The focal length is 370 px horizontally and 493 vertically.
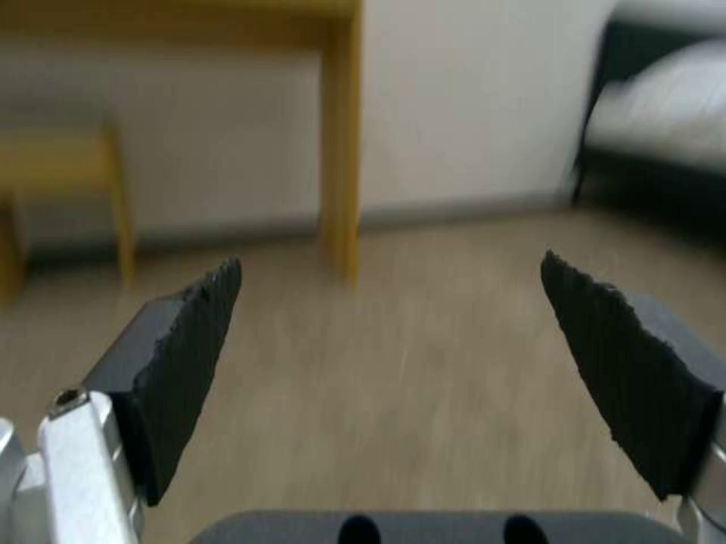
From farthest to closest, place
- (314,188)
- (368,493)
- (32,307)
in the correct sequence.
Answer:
(314,188)
(32,307)
(368,493)

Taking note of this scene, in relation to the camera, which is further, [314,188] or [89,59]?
[314,188]

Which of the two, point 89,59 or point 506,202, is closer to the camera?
point 89,59

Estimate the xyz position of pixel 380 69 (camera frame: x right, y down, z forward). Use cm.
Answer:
(6.1, -63.2, 154.4)

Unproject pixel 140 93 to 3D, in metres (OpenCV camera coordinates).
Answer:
(-0.788, -0.465, 1.280)

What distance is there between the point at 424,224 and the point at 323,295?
0.740 m

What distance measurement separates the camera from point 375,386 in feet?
2.944

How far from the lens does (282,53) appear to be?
139.7 centimetres

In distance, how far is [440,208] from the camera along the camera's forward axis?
72.70 inches

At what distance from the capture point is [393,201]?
5.707 ft

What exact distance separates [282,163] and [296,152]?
0.067 metres

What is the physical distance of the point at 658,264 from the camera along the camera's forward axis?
5.230 feet

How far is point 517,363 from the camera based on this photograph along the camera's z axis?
0.996 metres

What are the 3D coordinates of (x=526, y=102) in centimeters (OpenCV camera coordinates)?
(82.0, -64.2, 187.0)

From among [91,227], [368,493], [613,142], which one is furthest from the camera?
[613,142]

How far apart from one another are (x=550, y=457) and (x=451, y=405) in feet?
0.710

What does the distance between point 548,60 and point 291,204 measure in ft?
4.571

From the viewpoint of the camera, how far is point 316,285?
1.256 metres

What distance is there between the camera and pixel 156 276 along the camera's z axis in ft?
4.016

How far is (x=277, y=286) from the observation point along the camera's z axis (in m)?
1.229

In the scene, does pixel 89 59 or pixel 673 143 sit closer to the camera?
pixel 89 59

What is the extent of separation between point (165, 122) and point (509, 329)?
4.273ft

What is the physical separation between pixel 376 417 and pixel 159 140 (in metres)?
1.116
